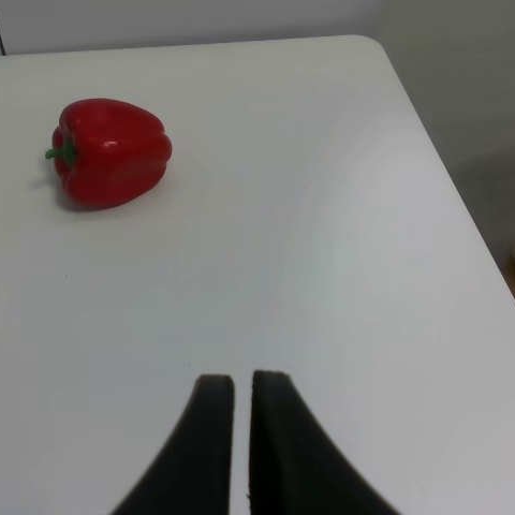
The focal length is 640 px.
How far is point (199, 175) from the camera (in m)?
0.56
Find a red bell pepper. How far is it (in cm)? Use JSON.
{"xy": [111, 150], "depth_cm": 48.4}
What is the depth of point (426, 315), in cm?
46.5
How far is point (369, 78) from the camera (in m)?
0.65
